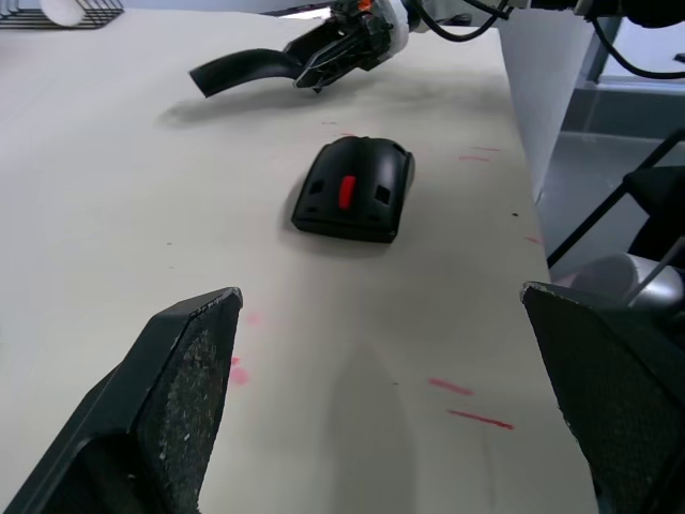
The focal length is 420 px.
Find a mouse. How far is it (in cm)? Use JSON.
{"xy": [360, 177], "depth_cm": 23.2}
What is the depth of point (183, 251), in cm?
23.3
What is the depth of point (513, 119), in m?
0.374
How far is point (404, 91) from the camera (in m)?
0.415
